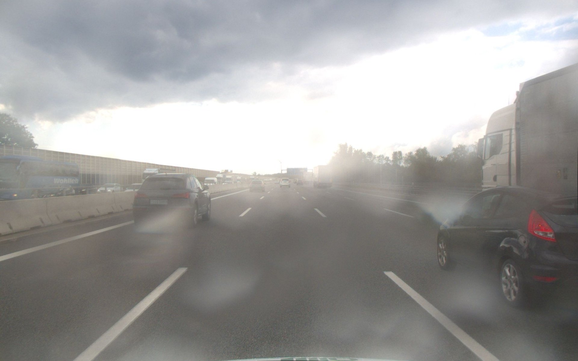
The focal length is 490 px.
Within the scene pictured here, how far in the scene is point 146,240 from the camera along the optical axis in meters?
11.9

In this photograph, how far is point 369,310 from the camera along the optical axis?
5.72 meters

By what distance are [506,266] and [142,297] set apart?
15.3 ft

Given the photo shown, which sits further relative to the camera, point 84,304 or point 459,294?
point 459,294

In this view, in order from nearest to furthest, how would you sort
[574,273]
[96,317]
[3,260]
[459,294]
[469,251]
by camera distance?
1. [574,273]
2. [96,317]
3. [459,294]
4. [469,251]
5. [3,260]

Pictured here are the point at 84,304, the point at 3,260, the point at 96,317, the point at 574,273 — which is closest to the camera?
the point at 574,273

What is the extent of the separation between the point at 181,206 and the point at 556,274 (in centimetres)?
969

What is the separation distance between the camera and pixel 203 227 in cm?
1536

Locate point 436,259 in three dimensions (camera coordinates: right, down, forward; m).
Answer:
(2.75, 1.51, 9.33)

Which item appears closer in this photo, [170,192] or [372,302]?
[372,302]

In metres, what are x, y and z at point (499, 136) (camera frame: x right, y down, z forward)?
(6.20, -1.18, 14.62)

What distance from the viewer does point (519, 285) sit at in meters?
5.93

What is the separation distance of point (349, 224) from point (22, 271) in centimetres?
1044

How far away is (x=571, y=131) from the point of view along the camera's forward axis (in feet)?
36.5

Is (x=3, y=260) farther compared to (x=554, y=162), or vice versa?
(x=554, y=162)

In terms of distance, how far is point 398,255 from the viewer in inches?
391

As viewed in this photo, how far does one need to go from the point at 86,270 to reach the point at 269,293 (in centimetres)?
358

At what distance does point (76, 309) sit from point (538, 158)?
11.5 meters

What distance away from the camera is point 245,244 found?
446 inches

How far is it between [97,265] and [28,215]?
255 inches

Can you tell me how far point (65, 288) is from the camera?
6.74 m

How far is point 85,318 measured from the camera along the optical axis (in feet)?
17.3

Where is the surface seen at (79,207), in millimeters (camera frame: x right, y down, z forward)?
(-7505, 1006, 16985)
